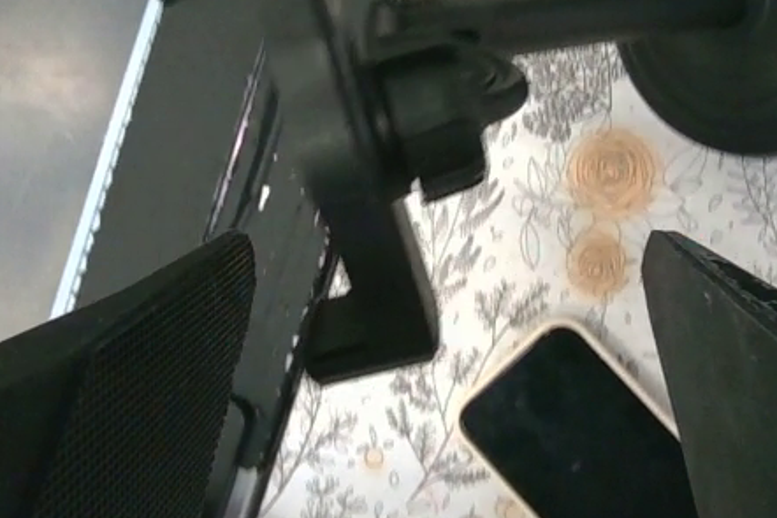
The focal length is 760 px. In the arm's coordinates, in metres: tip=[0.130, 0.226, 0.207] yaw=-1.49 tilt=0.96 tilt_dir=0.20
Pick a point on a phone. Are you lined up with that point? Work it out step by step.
Phone: at (563, 425)
Where the gripper would land if lowered straight down: (449, 251)
Error right in the image ≈ 0.014 m
Error up in the image ≈ -0.085 m
Image right, in the arm's axes = (cos(yaw), sin(yaw)) = (cos(-1.49), sin(-1.49)) = (0.081, -0.997)
Image up, in the arm's axes = (-sin(yaw), cos(yaw)) = (0.997, 0.081)
Move = error right · image right + error up · image up = 0.014 · (0.081, -0.997) + (-0.085) · (0.997, 0.081) = (-0.084, -0.021) m
Target = tip + move = (0.130, 0.226) + (-0.084, -0.021) = (0.046, 0.205) m
Length of the move = √((-0.084)² + (-0.021)²) = 0.087 m
Lined up (within 0.02 m)? 0.087 ≥ 0.02, so no
